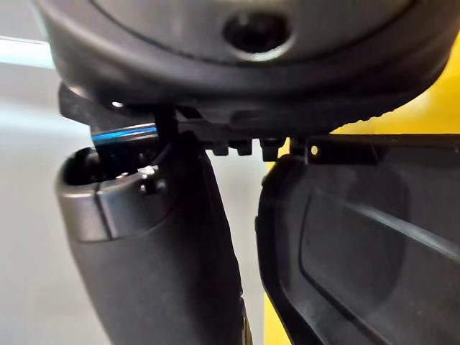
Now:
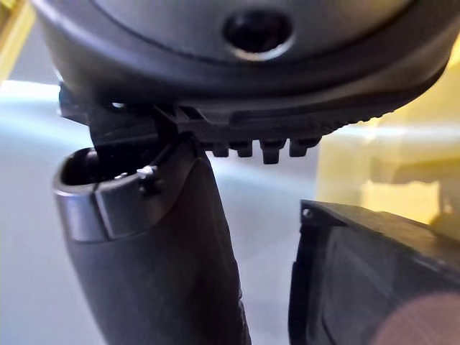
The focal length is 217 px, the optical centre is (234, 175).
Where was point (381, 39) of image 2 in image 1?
on the gripper
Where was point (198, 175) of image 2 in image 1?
on the gripper
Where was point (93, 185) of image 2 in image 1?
on the gripper
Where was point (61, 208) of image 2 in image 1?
on the gripper
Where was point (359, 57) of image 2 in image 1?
on the gripper
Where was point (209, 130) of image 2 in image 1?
on the gripper
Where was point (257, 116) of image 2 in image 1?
on the gripper
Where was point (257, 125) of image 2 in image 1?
on the gripper
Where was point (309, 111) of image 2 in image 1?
on the gripper
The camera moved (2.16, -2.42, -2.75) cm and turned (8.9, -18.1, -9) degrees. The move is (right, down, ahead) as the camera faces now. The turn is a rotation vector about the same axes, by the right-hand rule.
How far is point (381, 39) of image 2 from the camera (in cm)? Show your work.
In image 1: it moves with the camera, so can't triangulate
Depth ≈ 4.4 cm
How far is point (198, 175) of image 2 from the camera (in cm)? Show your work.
In image 1: it moves with the camera, so can't triangulate
Depth ≈ 6.8 cm
